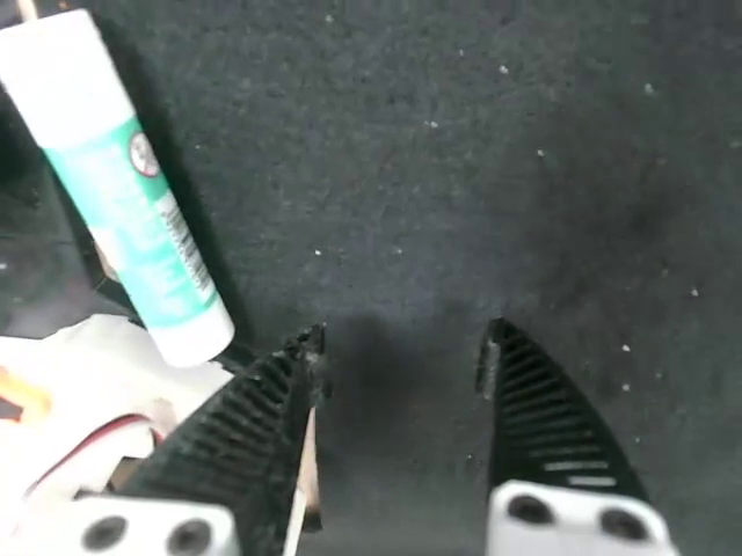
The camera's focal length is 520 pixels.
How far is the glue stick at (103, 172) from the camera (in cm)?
11.2
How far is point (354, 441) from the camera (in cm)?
16.8
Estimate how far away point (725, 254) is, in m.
0.12
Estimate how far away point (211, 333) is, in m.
0.13
